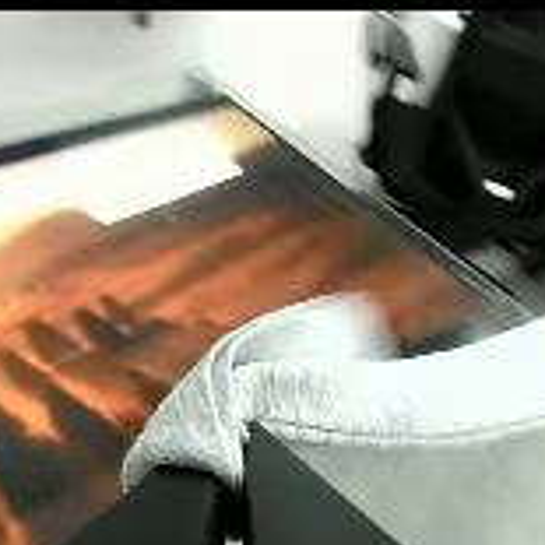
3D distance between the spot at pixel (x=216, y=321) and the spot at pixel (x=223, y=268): 10.7 cm
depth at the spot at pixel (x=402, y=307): 120.2 cm
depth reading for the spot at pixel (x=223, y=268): 112.7 cm
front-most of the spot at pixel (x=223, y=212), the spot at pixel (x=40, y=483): the spot at pixel (x=40, y=483)
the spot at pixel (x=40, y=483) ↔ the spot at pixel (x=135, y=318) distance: 26.4 cm
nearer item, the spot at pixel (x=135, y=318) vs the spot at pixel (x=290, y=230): the spot at pixel (x=135, y=318)
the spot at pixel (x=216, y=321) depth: 104.3 cm
